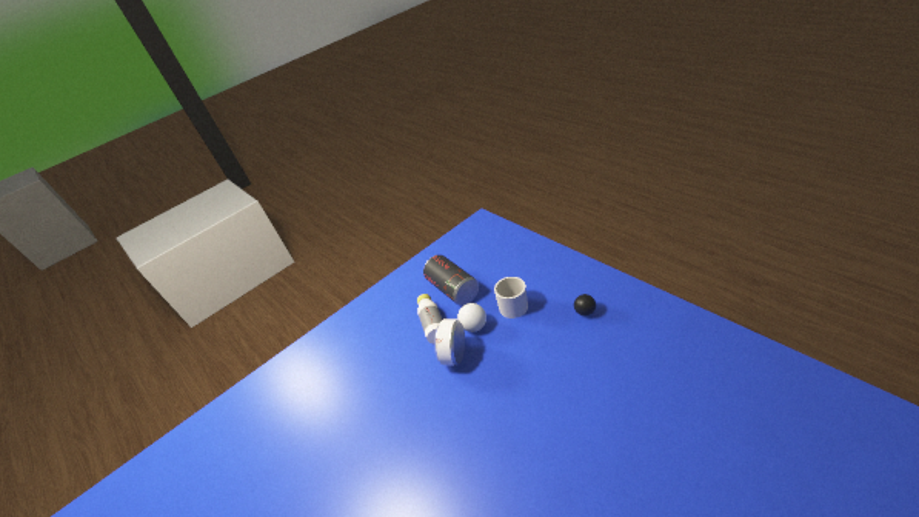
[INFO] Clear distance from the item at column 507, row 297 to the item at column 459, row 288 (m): 0.05
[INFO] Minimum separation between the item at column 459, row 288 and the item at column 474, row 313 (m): 0.03
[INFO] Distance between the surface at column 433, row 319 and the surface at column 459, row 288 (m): 0.08
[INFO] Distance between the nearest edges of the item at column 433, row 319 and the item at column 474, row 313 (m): 0.03
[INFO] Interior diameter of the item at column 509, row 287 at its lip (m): 0.06
